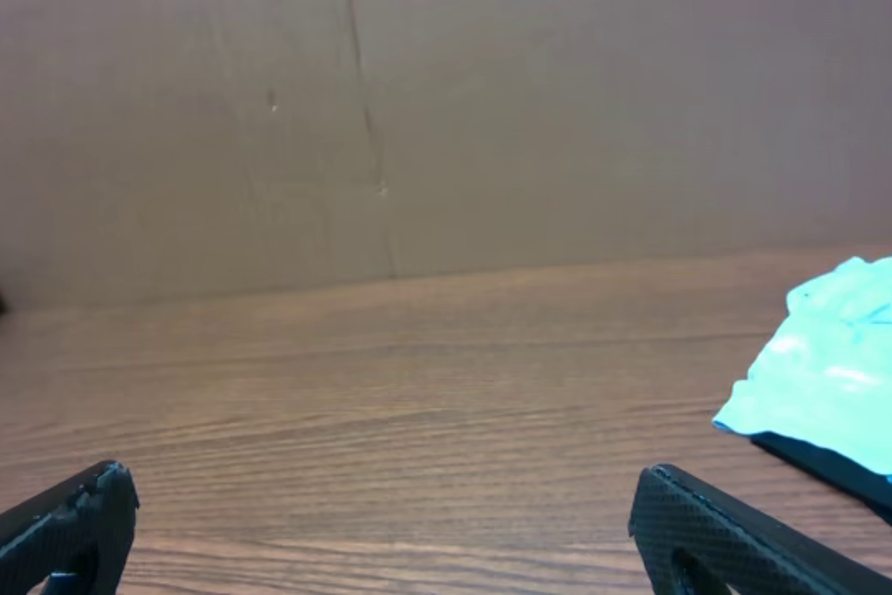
<question>Would lining up on the dark fabric at (820, 461) mean heading right?</question>
<answer>Yes</answer>
<question>How far must I translate sideways so my jaws align with the cloth at (826, 394) in cm? Count left as positive.</question>
<answer>-28.1</answer>
<question>Distance the end effector must still advance to come level with the cloth at (826, 394) in cm?</question>
<answer>21.1</answer>
